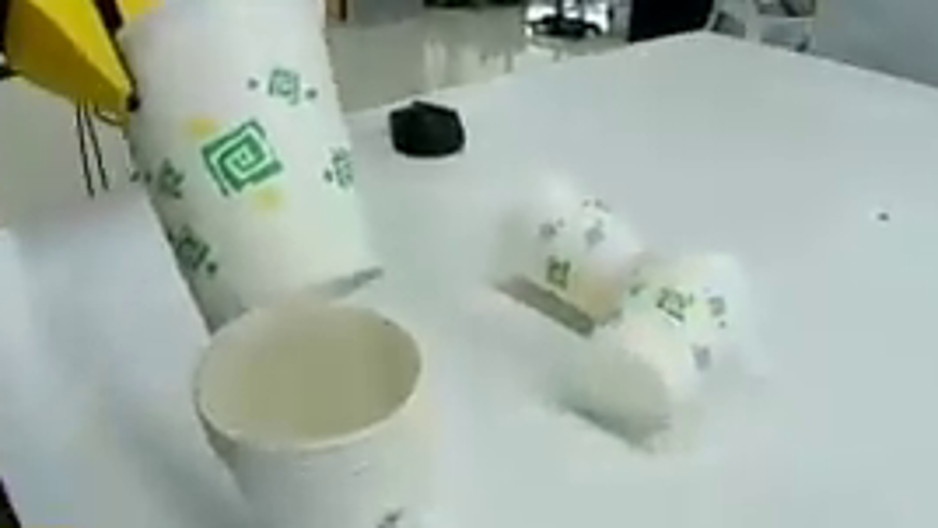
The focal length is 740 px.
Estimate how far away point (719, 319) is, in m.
0.329
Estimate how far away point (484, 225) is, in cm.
52.7
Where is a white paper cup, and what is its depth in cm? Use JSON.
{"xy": [572, 246], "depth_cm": 39.7}
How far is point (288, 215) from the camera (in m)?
0.177
